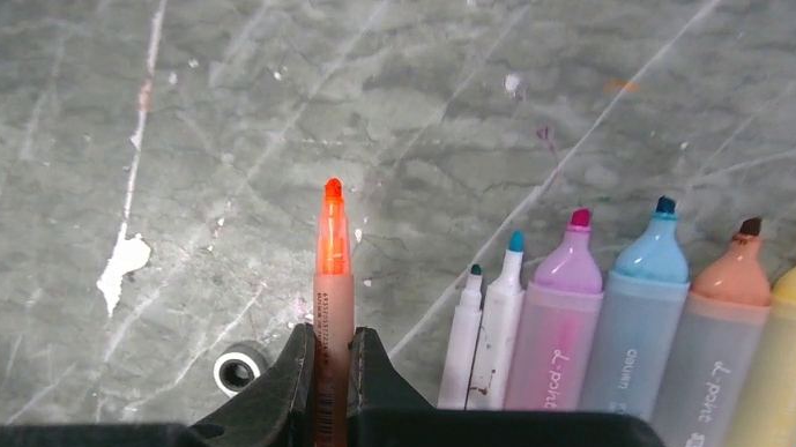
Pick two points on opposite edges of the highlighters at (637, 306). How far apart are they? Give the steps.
True size ≈ 2.2 cm
Edge pixels: (605, 298), (678, 318)
Size in pixels = sqrt((678 - 605)^2 + (318 - 298)^2) = 76 px
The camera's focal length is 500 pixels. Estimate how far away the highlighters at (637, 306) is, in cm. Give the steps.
Distance = focal length * true size / size in pixels = 500 * 2.2 / 76 = 14.5 cm
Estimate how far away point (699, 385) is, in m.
0.159
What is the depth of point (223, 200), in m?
0.177
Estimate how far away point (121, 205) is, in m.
0.182
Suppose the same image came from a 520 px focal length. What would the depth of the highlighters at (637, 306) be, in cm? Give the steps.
Distance = focal length * true size / size in pixels = 520 * 2.2 / 76 = 15.1 cm
